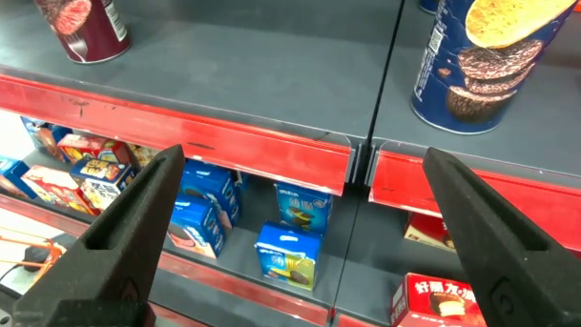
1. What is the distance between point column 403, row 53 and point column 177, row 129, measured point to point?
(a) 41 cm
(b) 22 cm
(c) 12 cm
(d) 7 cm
b
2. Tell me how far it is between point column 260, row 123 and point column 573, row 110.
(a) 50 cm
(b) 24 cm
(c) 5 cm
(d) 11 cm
b
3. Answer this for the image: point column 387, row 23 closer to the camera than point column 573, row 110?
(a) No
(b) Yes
a
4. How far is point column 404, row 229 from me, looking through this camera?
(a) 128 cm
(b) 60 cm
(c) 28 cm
b
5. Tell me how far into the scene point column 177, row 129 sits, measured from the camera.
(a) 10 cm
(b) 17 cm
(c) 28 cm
c
